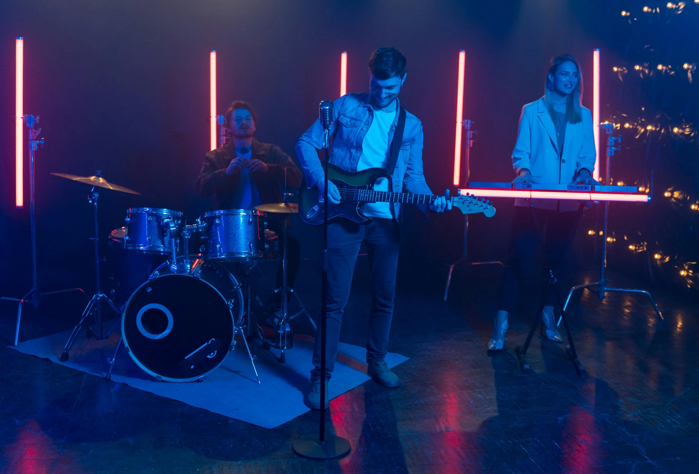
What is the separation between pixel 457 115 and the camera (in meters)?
6.22

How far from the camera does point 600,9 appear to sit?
648 centimetres

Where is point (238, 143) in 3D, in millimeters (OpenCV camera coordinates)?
(-834, -703, 4869)

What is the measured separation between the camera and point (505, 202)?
675 centimetres

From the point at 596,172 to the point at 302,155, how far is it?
3.97 metres

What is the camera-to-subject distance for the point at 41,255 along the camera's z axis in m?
6.11

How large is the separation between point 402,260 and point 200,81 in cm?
273

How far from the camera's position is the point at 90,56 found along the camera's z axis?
6005 millimetres

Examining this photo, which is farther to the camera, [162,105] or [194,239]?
[162,105]

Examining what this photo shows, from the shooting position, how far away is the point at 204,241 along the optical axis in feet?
11.7

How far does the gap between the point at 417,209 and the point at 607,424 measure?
13.6 feet

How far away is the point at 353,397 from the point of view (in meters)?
3.30

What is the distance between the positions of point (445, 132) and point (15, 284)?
4.33m

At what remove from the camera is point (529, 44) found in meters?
6.69

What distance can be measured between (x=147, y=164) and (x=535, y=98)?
4016 millimetres

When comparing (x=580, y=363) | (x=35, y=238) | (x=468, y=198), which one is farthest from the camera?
(x=35, y=238)

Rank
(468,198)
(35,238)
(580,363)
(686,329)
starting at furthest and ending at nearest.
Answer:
(35,238)
(686,329)
(580,363)
(468,198)

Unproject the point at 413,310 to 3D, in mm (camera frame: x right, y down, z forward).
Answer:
(505, 577, 5086)

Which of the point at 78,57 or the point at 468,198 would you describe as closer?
the point at 468,198

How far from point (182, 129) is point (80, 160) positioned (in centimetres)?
97

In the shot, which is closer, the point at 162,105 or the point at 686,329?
the point at 686,329

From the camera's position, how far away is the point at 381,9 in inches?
257

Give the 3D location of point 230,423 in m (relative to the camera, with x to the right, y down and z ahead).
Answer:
(-0.54, 0.85, 2.98)
